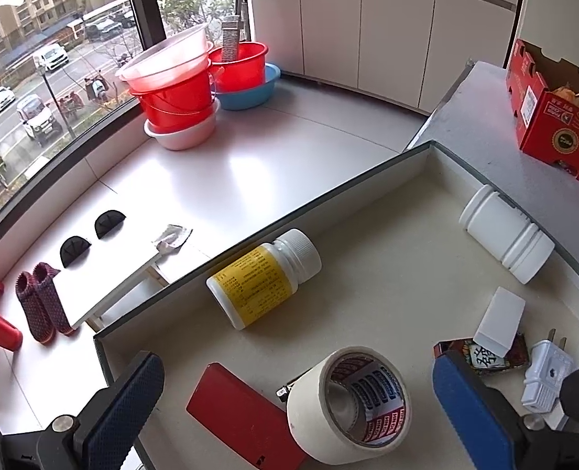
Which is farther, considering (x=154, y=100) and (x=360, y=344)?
(x=154, y=100)

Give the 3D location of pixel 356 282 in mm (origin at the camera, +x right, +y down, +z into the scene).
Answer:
(43, 30, 202)

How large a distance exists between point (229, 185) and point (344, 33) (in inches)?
31.53

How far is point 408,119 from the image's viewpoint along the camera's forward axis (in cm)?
126.9

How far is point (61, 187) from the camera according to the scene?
3.480 feet

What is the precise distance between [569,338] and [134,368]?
10.57 inches

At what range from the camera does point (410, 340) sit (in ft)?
0.574

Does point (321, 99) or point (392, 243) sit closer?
point (392, 243)

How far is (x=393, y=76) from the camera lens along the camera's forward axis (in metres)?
1.168

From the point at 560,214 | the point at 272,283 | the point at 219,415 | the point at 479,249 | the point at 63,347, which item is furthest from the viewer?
the point at 63,347

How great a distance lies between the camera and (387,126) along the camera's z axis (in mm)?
1235

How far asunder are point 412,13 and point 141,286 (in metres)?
1.289

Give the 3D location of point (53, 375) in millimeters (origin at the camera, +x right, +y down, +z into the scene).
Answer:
(-690, 386, 680)

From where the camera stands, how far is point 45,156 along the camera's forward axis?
1.035m

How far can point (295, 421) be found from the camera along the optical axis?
122mm

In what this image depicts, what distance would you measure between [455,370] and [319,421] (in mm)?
56

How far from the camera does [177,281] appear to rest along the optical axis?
6.84 inches

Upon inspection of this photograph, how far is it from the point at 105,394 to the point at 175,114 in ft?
3.985

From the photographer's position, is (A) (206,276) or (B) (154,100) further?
(B) (154,100)

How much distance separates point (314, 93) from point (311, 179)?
62.4 centimetres

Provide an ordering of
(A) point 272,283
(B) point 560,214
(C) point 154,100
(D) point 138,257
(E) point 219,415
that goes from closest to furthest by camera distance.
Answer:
(E) point 219,415, (A) point 272,283, (B) point 560,214, (D) point 138,257, (C) point 154,100

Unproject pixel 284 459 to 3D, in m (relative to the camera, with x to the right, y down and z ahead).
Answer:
(-0.003, 0.107, 0.126)

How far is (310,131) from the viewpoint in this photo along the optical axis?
124.3 centimetres
